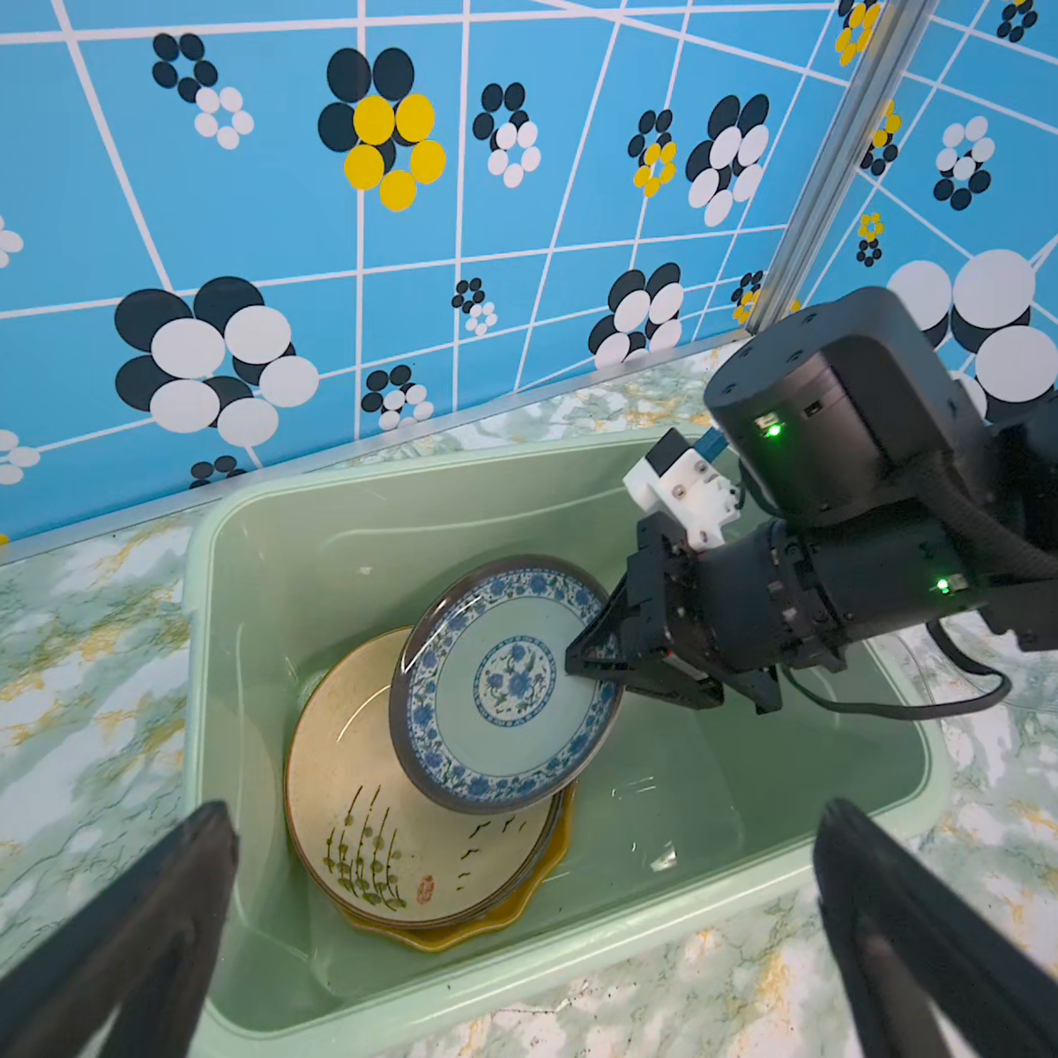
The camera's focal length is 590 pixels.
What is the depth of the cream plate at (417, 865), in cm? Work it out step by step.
Actual span ≈ 17.1 cm
Edge pixels: (311, 696), (493, 904)
Span in the image = √((493 - 311)² + (904 - 696)²) = 276 px
Distance from the camera = focal length × actual span / span in the image = 590 × 17.1 / 276 = 36.6 cm
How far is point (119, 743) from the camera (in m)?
0.430
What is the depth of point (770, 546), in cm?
25.4
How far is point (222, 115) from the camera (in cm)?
42.2
